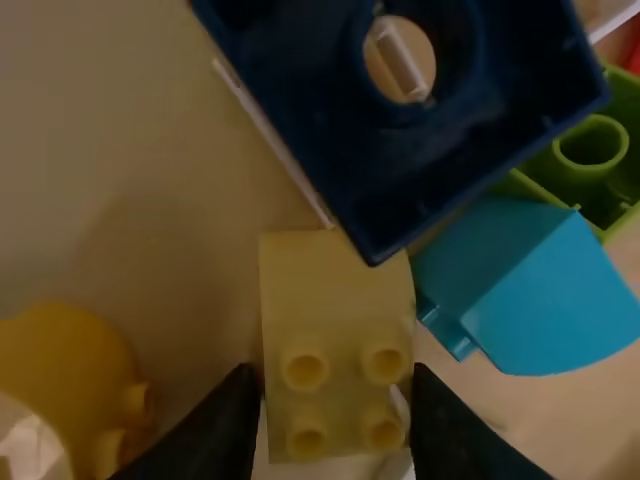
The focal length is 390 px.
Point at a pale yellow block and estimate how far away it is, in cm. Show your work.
Pixel: (338, 315)
Opposite edges: (264, 348), (410, 341)
Apparent size = √((410 - 264)² + (348 - 341)²) = 146 px
Physical size ≈ 2.9 cm
Depth = focal length × physical size / apparent size = 390 × 2.9 / 146 = 7.7 cm
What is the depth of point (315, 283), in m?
0.080
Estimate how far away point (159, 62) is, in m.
0.082
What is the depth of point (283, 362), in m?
0.074
